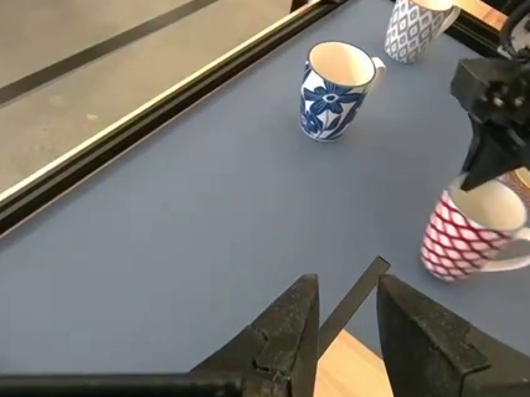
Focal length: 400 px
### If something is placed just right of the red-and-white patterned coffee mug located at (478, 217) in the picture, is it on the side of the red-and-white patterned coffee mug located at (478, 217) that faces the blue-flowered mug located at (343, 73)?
No.

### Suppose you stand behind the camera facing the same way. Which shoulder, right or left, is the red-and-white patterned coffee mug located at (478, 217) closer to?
Right.

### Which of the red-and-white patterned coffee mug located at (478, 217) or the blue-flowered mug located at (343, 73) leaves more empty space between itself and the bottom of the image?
The blue-flowered mug.

